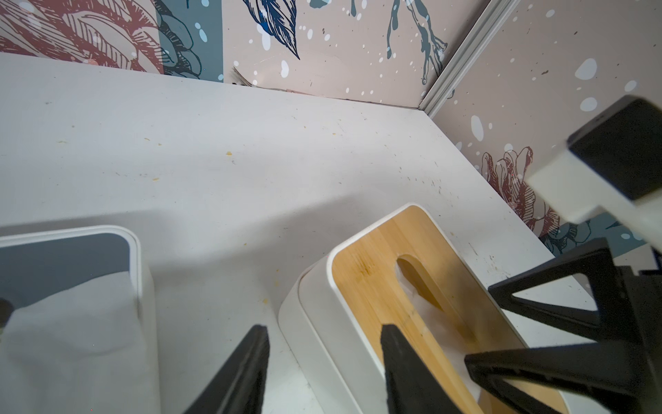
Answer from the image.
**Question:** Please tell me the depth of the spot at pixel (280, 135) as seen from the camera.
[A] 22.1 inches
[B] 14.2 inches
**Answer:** [B]

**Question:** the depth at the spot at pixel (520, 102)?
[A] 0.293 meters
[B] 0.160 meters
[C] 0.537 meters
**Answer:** [C]

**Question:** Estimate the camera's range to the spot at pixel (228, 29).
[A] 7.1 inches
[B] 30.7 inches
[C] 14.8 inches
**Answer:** [C]

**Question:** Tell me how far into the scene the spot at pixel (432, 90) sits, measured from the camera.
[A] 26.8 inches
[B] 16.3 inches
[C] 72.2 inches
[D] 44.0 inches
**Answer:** [A]

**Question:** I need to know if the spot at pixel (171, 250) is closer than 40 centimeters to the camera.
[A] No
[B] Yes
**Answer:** [B]

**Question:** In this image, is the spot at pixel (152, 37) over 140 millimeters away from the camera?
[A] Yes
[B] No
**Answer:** [A]

